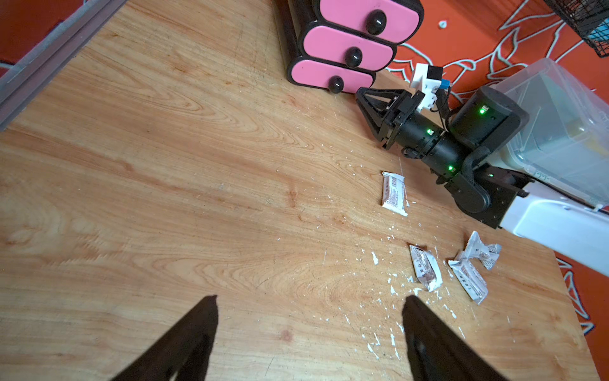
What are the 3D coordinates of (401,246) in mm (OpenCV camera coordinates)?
(168, 103, 381)

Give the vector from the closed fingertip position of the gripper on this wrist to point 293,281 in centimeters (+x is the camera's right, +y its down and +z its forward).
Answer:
(-1.8, 7.1, 19.0)

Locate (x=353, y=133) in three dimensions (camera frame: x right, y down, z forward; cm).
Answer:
(9.3, -9.8, 43.3)

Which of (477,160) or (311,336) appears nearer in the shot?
(311,336)

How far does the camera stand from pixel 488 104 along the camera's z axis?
0.912 ft

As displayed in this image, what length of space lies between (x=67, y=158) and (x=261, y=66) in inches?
11.92

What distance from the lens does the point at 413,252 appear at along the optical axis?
14.88 inches

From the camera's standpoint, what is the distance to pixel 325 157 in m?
0.382

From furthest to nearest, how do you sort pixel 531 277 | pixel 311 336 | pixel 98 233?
pixel 531 277 > pixel 311 336 > pixel 98 233

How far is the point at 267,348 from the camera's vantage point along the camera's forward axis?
0.247 m

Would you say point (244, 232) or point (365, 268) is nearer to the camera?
point (244, 232)

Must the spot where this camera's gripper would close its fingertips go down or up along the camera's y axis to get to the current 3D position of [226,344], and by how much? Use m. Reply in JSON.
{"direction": "down", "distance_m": 0.114}

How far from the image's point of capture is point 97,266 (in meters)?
0.214

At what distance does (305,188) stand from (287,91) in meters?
0.183

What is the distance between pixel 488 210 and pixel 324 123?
0.955 ft

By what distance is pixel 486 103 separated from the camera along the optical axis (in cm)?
27.9

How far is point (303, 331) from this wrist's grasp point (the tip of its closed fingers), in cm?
21.3

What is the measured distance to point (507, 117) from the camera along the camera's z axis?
27.4cm

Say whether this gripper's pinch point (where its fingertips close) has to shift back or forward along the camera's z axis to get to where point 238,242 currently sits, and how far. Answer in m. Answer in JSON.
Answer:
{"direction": "forward", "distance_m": 0.179}

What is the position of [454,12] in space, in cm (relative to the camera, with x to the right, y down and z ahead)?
(33.3, -36.5, 48.0)

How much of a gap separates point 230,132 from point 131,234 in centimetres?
17.4

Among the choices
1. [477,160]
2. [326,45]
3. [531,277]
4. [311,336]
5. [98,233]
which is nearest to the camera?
[98,233]

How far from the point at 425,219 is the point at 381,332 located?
0.736ft

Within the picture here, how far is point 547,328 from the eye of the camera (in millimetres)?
462

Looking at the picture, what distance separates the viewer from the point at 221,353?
22.9 centimetres

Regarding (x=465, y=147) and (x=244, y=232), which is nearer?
(x=244, y=232)

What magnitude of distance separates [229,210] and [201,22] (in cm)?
32.8
